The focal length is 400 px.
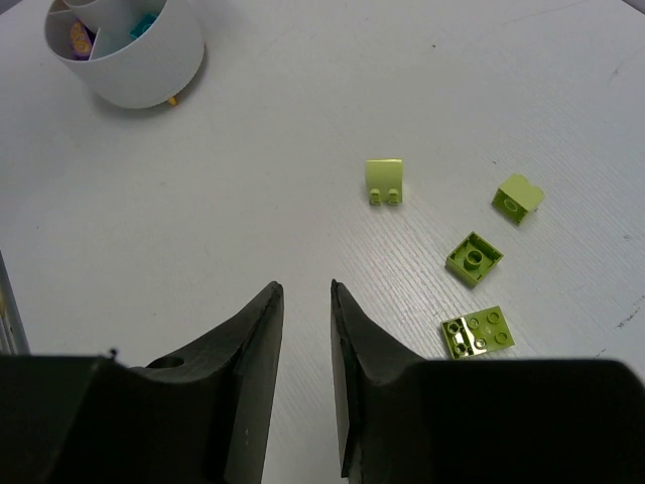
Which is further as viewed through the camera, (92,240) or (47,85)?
(47,85)

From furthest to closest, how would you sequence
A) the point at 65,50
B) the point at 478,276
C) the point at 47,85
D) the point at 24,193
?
the point at 47,85 → the point at 24,193 → the point at 65,50 → the point at 478,276

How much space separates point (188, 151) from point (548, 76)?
0.384 metres

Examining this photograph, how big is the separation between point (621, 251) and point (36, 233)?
0.593 meters

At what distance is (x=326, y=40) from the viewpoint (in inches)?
17.97

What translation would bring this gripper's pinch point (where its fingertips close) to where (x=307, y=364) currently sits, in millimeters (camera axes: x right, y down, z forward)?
(-7, 85, 194)

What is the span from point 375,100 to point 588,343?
0.978 feet

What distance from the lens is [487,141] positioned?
0.377 m

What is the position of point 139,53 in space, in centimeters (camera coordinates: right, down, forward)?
(-18.3, -19.3, 39.0)

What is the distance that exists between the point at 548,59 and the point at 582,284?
0.230 meters

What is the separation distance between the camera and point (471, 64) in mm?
408

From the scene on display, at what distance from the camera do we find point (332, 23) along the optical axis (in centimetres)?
46.3

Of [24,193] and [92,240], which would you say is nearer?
[92,240]

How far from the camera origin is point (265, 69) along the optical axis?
46.1 cm

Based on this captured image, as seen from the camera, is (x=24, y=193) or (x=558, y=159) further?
(x=24, y=193)

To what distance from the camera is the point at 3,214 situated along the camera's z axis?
472mm

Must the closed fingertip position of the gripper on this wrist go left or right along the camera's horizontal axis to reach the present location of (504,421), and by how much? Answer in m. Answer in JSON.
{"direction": "right", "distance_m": 0.021}

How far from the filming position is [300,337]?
0.352 m

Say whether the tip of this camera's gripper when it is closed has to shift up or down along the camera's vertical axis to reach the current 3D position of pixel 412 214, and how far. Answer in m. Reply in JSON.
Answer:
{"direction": "up", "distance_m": 0.048}

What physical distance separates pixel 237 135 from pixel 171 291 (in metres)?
0.183

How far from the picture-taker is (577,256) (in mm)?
328

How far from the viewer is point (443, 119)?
0.394 meters

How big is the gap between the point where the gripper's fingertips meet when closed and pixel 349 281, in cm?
21.3

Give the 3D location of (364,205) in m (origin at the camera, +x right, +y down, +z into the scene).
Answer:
(0.040, -0.041, 0.381)

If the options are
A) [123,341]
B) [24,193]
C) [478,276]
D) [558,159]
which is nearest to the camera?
[478,276]

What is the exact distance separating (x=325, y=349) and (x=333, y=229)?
11.2 cm

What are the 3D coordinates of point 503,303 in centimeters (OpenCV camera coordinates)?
(15.1, 4.6, 32.8)
